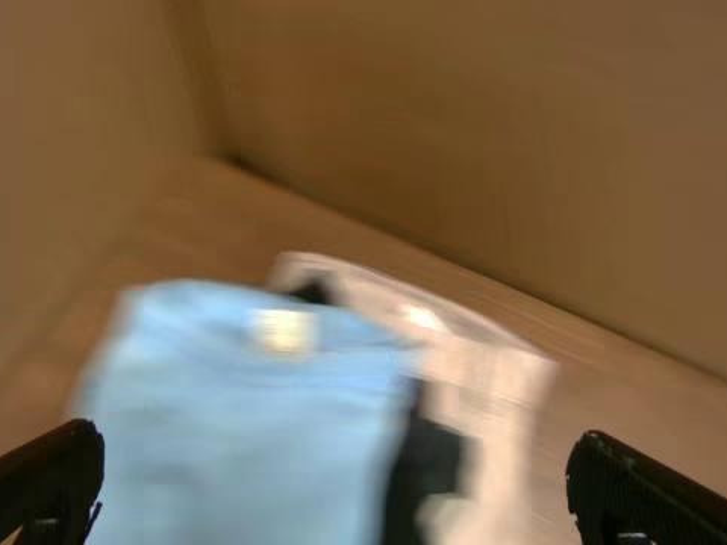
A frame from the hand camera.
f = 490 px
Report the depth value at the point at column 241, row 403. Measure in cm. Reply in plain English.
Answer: From the lens, the point at column 241, row 403 is about 32.9 cm away.
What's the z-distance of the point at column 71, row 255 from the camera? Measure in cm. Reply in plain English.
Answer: The point at column 71, row 255 appears at a camera distance of 47.7 cm.
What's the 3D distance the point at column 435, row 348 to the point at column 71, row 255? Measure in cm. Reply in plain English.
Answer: The distance from the point at column 435, row 348 to the point at column 71, row 255 is 36.8 cm.
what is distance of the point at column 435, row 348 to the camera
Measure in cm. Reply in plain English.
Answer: As far as I can tell, the point at column 435, row 348 is 38.4 cm from the camera.
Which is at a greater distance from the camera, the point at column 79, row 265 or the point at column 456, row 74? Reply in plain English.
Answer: Of the two, the point at column 79, row 265 and the point at column 456, row 74, the farther is the point at column 79, row 265.
